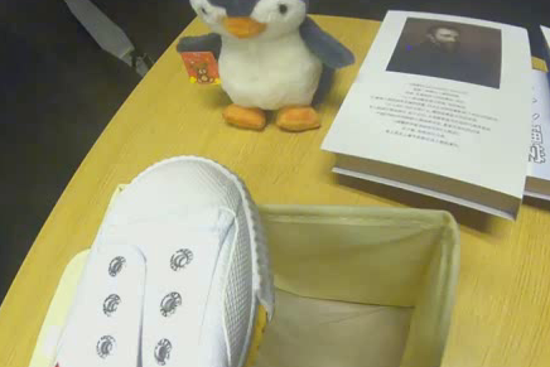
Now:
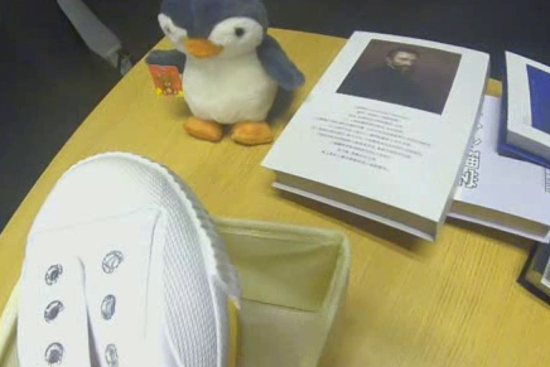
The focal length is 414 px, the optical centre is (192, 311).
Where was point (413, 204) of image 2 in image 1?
[491, 181]
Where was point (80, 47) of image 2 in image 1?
[93, 48]
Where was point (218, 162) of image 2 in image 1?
[265, 151]
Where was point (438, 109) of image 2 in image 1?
[494, 83]
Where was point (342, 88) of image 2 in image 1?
[391, 66]
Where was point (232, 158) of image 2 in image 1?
[280, 146]
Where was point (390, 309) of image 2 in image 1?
[472, 295]
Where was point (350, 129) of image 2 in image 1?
[410, 106]
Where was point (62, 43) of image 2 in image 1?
[75, 46]
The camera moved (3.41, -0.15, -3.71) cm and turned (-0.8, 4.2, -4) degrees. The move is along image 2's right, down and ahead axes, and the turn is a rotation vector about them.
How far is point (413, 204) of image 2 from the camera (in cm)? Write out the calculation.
Match in image 1: (491, 181)
Lens distortion: too large to triangulate
Estimated depth ≈ 27.3 cm
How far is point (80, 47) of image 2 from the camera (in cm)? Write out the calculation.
Match in image 1: (93, 48)
Lens distortion: too large to triangulate
Estimated depth ≈ 77.2 cm
